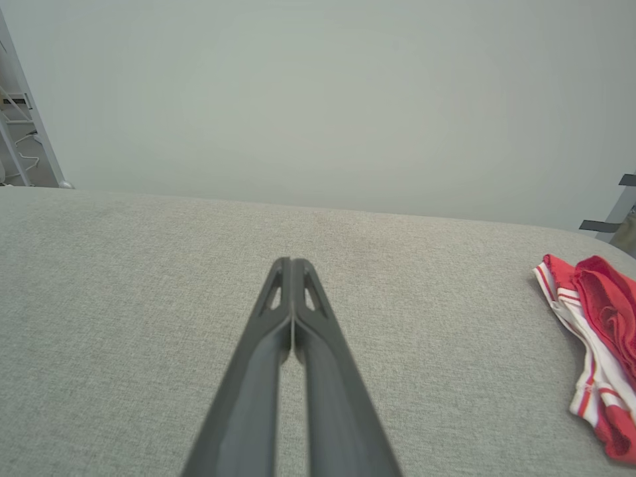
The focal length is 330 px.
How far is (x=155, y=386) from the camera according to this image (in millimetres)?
207

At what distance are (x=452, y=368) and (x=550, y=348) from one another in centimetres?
8.6

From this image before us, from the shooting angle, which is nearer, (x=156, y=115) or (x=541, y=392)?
(x=541, y=392)

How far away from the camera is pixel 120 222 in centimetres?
36.6

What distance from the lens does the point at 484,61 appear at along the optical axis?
48.2cm

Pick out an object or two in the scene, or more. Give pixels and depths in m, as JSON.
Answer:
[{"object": "garment", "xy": [619, 345], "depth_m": 0.245}]

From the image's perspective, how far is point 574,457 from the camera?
0.660ft

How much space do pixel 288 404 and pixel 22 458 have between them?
0.159 metres

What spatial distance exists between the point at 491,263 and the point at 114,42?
24.72 inches

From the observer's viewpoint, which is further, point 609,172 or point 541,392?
point 609,172

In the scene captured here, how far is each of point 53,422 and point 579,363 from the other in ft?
1.199

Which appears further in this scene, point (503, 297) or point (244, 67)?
point (244, 67)

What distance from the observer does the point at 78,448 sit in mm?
172

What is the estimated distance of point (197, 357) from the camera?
0.227 metres

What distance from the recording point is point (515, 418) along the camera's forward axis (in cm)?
21.7

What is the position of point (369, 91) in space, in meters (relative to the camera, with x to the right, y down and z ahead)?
(0.077, -0.226, 0.508)

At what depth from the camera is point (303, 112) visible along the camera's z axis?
1.745ft

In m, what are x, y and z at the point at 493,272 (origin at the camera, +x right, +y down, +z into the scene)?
(0.172, 0.034, 0.342)
